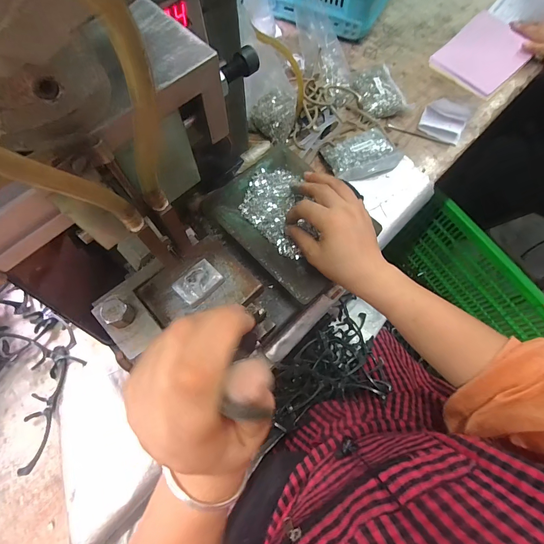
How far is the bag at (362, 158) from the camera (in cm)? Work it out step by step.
Edge pixels: (333, 175), (399, 150)
Actual size ≈ 12.7 cm
Size in pixels = √((399 - 333)² + (175 - 150)²) = 71 px
Focal length ≈ 310 px
Distance = focal length × actual size / size in pixels = 310 × 12.7 / 71 = 55.5 cm
